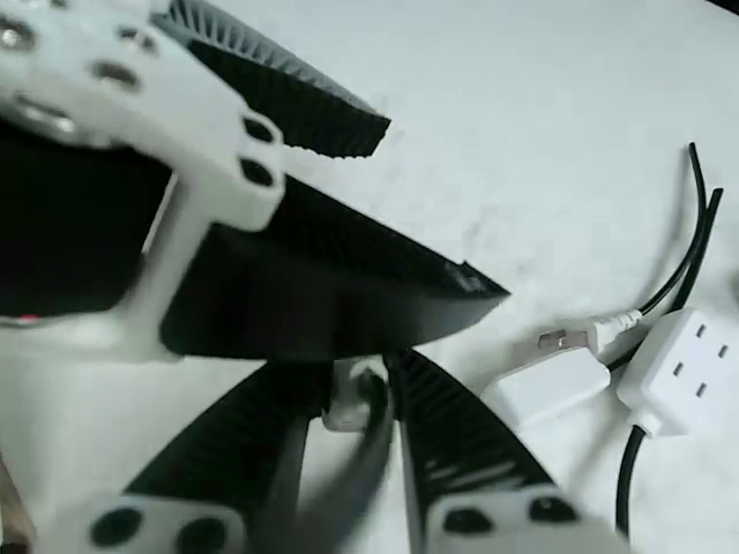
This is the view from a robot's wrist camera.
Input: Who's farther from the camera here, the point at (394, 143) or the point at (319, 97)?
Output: The point at (394, 143).
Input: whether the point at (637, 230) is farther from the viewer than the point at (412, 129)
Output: No.
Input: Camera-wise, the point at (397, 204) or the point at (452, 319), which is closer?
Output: The point at (452, 319).
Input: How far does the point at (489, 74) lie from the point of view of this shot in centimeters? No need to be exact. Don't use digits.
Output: Thirty-four centimetres.
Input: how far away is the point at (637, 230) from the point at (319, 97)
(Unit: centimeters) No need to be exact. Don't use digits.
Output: Twenty-three centimetres.
